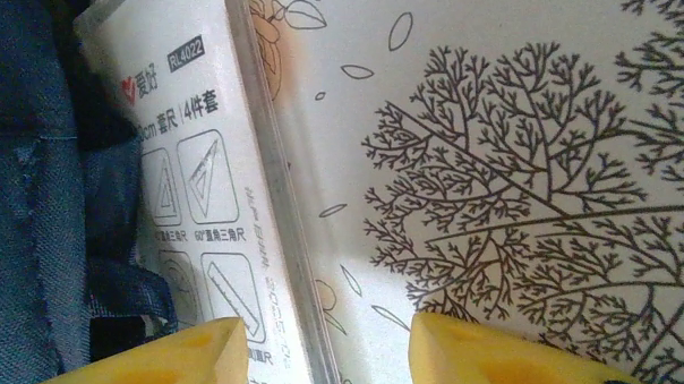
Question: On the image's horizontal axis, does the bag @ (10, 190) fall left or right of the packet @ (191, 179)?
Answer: left

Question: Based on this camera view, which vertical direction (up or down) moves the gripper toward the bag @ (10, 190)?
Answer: up

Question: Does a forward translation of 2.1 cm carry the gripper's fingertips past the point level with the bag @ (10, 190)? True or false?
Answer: false

